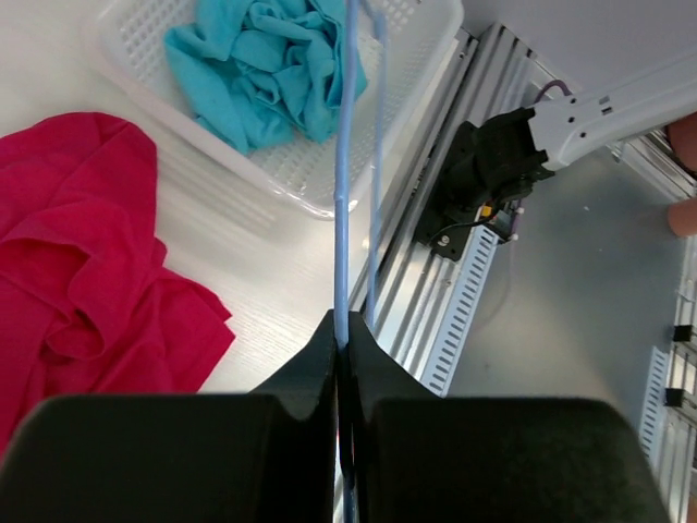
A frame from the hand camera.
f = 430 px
### Order the spot at pixel (509, 367) and the spot at pixel (294, 234) by distance to the camera: which is closest?
1. the spot at pixel (509, 367) 2. the spot at pixel (294, 234)
2.

### Which is further into the scene, the spot at pixel (380, 85) or the spot at pixel (521, 174)?
1. the spot at pixel (380, 85) 2. the spot at pixel (521, 174)
1.

### How much further away from here is the spot at pixel (536, 352) than the spot at pixel (576, 149)?
1. 35.9 centimeters 2. 7.8 centimeters 3. 16.7 centimeters
3.

### Tell me the distance from the viewpoint to the spot at pixel (185, 166).
1. 168.0 centimeters 2. 43.8 centimeters 3. 85.8 centimeters 4. 329.2 centimeters
2.

